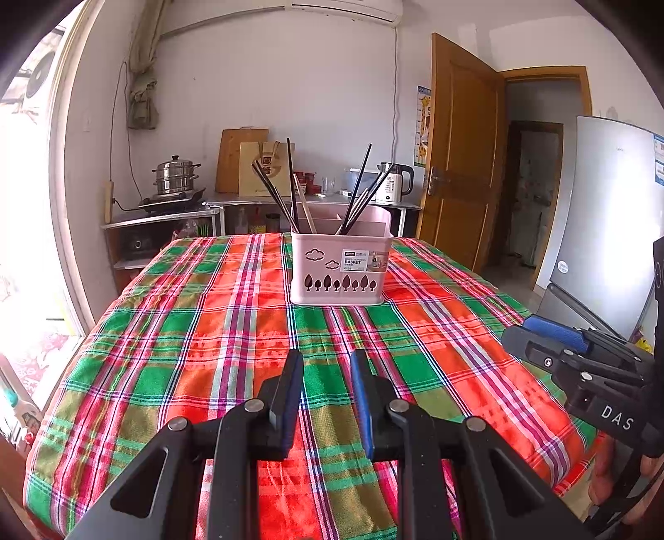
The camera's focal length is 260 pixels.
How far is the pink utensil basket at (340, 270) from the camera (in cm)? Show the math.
Real size ~ 13.9 cm
Edge pixels: (292, 253), (388, 255)
Size in pixels = sqrt((388 - 292)**2 + (255 - 253)**2) = 96 px
Distance from the camera = focal length * real size / size in pixels = 260 * 13.9 / 96 = 37.6 cm
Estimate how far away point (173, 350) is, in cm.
26.5
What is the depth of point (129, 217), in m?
1.059
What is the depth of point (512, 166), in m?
2.368
